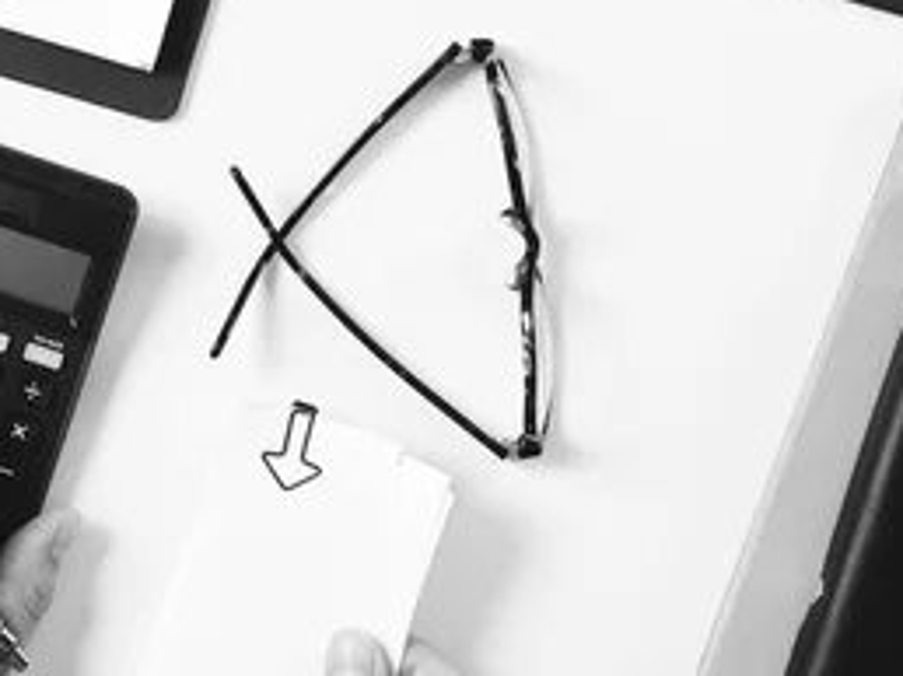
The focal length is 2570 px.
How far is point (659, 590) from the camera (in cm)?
86.4
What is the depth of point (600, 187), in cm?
86.5
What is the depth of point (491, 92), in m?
0.861
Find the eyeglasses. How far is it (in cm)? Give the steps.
Location: (519, 278)
Edge pixels: (386, 110), (505, 460)
Span in the image = √((505 − 386)² + (460 − 110)²) = 370 px
Actual span ≈ 12.3 cm
Depth = focal length × actual span ÷ span in the image = 2570 × 12.3 ÷ 370 = 85.4 cm
